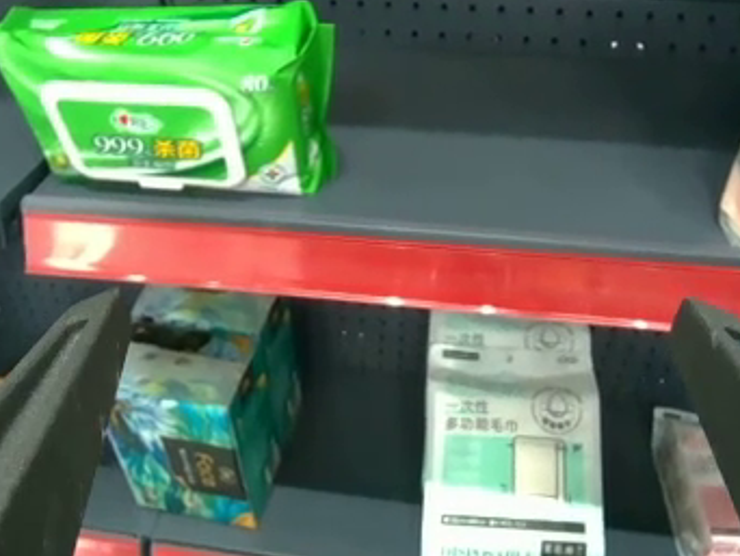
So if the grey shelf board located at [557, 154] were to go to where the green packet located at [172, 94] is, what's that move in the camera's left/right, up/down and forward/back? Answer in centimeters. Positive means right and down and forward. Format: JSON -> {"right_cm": -23.6, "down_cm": -0.5, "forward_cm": -10.3}
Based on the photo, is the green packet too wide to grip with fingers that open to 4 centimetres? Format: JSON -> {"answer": true}
